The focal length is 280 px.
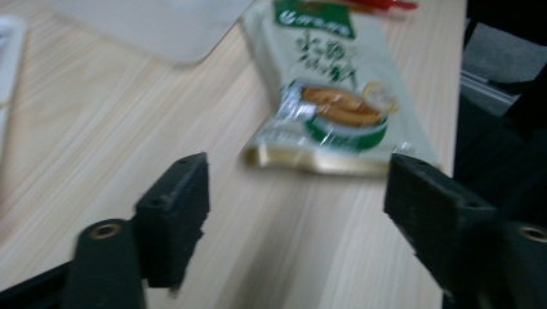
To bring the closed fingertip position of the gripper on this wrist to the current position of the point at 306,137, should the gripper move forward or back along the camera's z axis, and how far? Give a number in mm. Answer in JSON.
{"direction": "forward", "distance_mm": 51}

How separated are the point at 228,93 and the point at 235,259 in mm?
110

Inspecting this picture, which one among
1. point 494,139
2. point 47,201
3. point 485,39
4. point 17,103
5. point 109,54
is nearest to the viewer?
point 47,201

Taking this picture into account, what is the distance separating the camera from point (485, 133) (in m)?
0.301

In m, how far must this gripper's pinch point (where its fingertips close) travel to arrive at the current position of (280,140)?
0.049

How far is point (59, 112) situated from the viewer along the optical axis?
16.9cm

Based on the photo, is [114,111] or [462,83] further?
[462,83]

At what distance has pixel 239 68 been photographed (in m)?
0.206

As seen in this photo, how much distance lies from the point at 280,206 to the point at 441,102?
0.157 metres

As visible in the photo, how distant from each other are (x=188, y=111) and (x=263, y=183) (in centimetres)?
6.9

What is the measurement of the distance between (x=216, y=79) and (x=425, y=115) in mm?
156

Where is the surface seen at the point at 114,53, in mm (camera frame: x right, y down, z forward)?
(-113, -72, 197)

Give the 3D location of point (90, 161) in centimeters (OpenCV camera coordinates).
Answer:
(-10.3, 0.4, 15.7)

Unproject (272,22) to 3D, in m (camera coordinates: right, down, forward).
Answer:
(-0.001, -0.106, 0.224)

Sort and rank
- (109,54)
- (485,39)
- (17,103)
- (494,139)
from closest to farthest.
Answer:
(17,103) → (109,54) → (494,139) → (485,39)

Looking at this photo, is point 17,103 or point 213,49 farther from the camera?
point 213,49

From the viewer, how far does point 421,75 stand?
23.1cm

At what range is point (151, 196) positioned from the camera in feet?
0.233

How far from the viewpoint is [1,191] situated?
143 mm

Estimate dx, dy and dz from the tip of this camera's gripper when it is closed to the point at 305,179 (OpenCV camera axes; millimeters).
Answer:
(9, 8, 56)

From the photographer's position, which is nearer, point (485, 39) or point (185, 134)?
point (185, 134)

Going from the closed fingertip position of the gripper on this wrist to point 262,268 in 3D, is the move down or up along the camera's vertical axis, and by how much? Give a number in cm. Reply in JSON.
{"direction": "down", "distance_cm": 5.0}

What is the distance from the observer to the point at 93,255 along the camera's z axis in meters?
0.057

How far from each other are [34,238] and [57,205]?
0.058 feet

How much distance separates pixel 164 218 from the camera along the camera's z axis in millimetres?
66

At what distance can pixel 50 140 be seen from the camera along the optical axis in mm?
160

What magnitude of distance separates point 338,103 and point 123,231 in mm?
145
